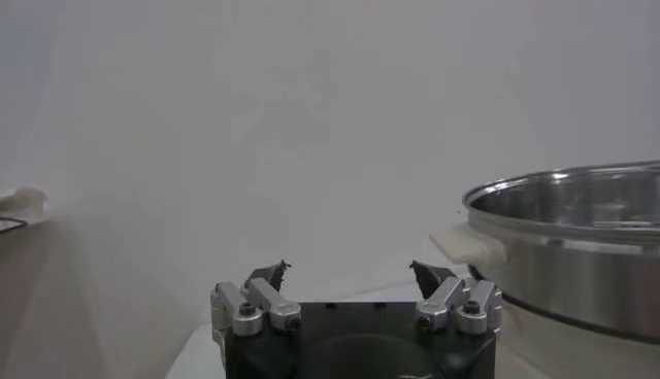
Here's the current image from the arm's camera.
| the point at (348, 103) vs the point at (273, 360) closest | The point at (273, 360) |
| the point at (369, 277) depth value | 28 inches |
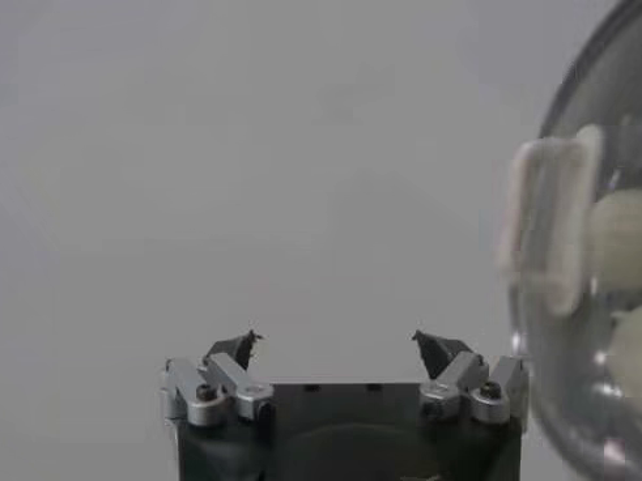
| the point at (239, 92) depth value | 24 inches |
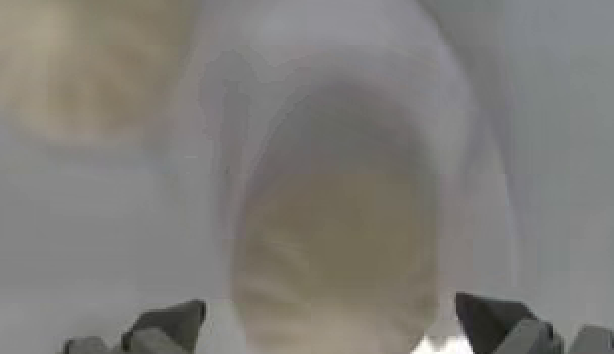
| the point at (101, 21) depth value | 9 inches |
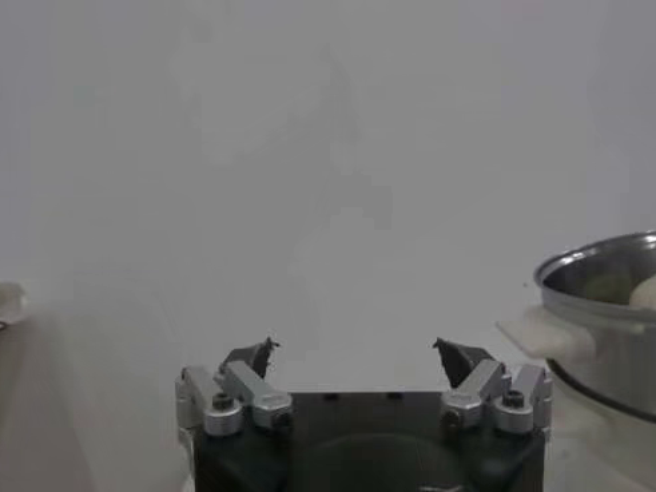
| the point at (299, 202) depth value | 26 inches |
